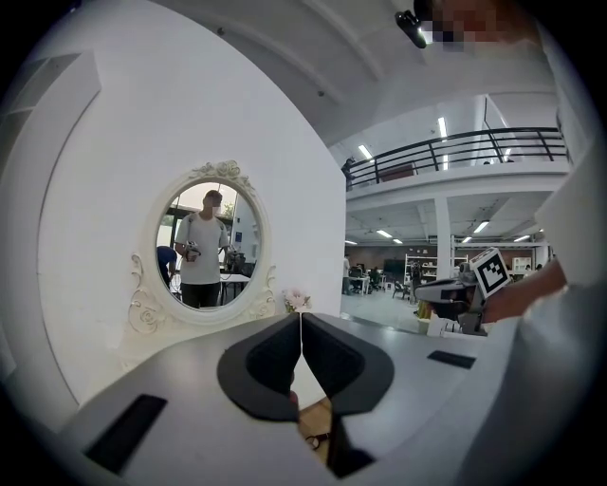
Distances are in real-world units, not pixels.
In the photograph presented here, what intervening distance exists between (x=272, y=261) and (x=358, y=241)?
197.51 inches

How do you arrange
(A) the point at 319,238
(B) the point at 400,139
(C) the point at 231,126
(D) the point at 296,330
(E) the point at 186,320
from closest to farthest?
(D) the point at 296,330
(E) the point at 186,320
(C) the point at 231,126
(A) the point at 319,238
(B) the point at 400,139

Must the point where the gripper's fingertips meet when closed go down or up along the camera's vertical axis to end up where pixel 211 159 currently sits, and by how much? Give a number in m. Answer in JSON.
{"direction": "up", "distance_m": 0.410}

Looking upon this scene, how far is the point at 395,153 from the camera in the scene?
272.1cm

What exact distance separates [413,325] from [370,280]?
9.598 feet

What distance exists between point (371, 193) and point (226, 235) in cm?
307.5

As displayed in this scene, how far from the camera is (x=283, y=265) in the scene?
0.76 m

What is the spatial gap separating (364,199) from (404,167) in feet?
3.91

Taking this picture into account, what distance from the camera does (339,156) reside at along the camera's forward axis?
4719 mm

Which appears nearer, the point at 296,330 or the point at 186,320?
the point at 296,330

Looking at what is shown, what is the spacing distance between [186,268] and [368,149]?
5.62 meters

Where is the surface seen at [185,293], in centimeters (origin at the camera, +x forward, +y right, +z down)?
(46.8, -46.6, 20.2)

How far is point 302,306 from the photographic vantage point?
68.5 cm

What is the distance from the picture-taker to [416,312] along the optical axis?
303.6 cm

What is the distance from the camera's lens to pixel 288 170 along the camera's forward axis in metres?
0.80

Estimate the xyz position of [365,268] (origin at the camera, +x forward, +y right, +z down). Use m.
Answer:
(5.583, 2.641, 1.011)

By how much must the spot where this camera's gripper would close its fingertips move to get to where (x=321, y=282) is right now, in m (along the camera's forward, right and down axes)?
(0.888, 0.138, 0.223)

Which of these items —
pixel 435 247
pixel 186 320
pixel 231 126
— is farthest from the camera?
pixel 435 247

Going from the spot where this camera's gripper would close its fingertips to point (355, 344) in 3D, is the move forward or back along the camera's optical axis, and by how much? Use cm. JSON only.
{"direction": "back", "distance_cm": 4.7}

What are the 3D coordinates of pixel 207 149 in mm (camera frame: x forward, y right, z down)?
(486, -404, -405)

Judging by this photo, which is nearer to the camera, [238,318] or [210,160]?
[210,160]

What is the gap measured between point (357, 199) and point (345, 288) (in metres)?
3.75

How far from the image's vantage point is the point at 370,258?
216.93 inches

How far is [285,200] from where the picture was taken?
30.57 inches

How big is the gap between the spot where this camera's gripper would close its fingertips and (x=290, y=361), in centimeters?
4.2

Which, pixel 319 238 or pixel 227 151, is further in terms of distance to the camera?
pixel 319 238

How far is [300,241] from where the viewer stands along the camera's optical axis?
0.85 meters
